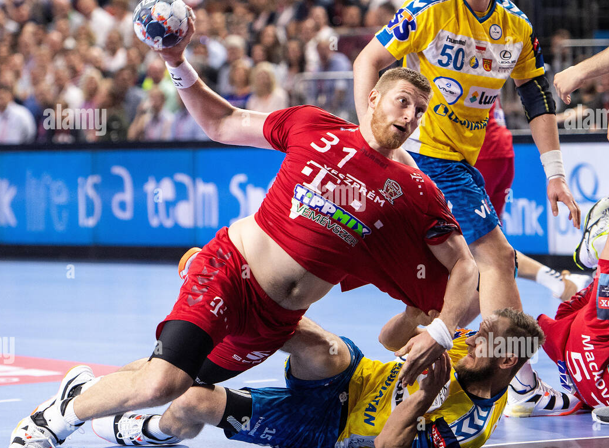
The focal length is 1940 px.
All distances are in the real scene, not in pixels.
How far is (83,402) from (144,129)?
749 inches

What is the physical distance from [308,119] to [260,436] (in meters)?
1.43

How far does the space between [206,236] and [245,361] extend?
53.1ft

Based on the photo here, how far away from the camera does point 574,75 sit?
31.1ft

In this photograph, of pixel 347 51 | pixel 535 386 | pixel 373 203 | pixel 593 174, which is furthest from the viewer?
pixel 347 51

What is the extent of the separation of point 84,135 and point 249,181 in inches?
193

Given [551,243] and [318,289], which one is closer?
[318,289]

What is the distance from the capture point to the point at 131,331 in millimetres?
15375

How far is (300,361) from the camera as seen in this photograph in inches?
341

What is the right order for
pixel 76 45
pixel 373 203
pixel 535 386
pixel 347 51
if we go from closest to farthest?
pixel 373 203
pixel 535 386
pixel 347 51
pixel 76 45

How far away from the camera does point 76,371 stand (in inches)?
362

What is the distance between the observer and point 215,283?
8.15 m

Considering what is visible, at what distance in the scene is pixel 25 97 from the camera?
102 feet

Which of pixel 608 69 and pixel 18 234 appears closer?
pixel 608 69

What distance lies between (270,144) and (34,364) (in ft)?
15.5

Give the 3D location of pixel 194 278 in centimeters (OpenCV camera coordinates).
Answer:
(-46, 23, 824)

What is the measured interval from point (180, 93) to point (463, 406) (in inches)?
80.0

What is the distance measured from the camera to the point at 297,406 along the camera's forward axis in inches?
337

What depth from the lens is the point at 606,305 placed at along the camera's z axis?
10.3 metres

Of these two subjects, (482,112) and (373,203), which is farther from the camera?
(482,112)

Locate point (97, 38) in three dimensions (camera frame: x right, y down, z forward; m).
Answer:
(-3.36, -3.01, 31.65)

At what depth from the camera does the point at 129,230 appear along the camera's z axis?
2609 cm

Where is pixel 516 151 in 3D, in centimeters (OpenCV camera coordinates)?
(237, -80, 2159)
